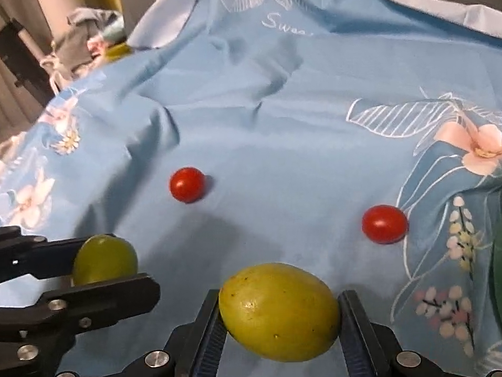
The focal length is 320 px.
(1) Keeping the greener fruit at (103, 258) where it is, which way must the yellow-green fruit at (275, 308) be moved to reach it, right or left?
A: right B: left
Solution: B: left
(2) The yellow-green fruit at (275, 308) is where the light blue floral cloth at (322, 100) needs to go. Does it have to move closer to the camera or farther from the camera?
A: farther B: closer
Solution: B: closer
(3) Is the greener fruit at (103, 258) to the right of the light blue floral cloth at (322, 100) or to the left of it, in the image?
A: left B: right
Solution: A: left
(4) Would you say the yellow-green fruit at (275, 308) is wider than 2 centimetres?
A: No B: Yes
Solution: B: Yes
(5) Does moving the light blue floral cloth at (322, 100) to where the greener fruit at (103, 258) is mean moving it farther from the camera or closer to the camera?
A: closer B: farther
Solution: A: closer
